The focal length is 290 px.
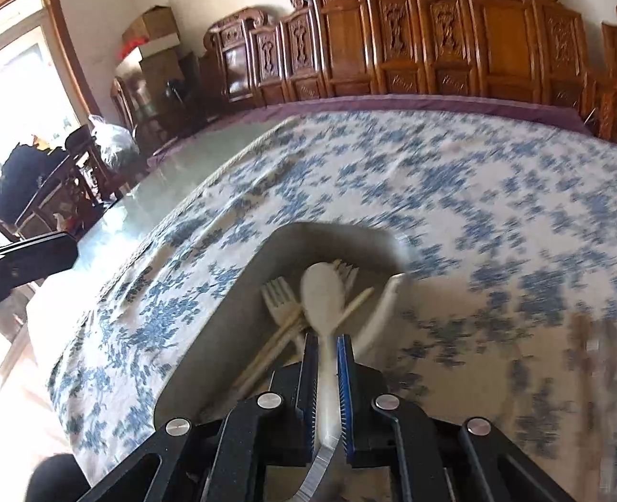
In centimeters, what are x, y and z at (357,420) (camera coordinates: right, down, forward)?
(1.3, 4.7, 7.1)

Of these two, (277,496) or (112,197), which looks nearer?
(277,496)

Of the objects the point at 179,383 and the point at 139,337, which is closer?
the point at 179,383

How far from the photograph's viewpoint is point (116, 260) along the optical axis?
1.485 feet

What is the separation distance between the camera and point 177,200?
1.778ft

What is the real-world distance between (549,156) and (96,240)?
0.933 metres

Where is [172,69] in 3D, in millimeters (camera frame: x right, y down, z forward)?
(-921, -1226, 1547)

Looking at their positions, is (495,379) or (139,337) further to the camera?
(139,337)

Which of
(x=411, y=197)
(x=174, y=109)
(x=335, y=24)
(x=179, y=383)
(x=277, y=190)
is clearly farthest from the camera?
(x=174, y=109)

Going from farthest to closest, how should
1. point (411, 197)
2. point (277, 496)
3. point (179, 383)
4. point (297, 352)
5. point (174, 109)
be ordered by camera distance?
point (174, 109) > point (411, 197) > point (297, 352) > point (179, 383) > point (277, 496)

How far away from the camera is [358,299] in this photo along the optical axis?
0.795 feet

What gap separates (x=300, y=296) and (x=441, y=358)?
128 millimetres

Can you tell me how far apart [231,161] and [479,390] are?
0.585 m

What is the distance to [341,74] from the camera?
1.197 meters

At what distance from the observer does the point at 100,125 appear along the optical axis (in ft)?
4.880

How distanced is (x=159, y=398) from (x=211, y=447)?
0.435ft

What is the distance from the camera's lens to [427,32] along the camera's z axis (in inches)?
35.01

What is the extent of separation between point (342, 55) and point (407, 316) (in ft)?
4.382

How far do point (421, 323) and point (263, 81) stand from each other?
5.339ft

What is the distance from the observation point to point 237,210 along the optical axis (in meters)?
0.417

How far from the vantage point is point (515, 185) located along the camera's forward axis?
0.304m

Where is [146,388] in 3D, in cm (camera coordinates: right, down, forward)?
(-16.1, 13.0, 23.3)

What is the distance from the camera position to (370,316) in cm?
23.0
